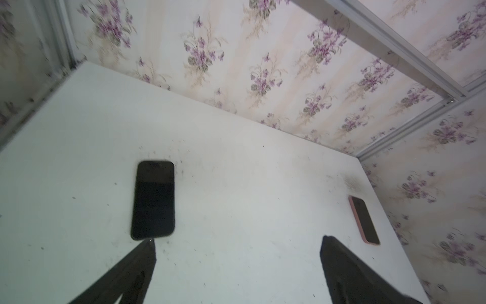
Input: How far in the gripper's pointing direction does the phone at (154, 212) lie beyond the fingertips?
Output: 18.7 cm.
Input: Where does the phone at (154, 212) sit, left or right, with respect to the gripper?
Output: Left.
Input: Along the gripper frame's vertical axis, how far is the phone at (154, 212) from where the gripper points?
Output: Down by 16.3 cm.
